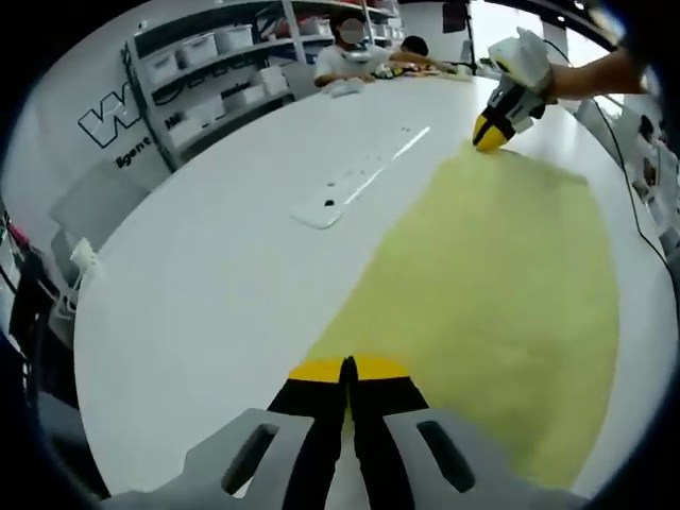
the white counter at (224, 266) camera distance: 19.3 centimeters.
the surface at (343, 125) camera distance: 38.8 centimeters.
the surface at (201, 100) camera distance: 149.8 centimeters.
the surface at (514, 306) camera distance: 11.5 centimeters.
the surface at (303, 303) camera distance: 15.4 centimeters.
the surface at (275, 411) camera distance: 6.1 centimeters.
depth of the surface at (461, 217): 17.6 centimeters.
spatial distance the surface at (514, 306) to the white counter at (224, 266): 24.1 centimeters.
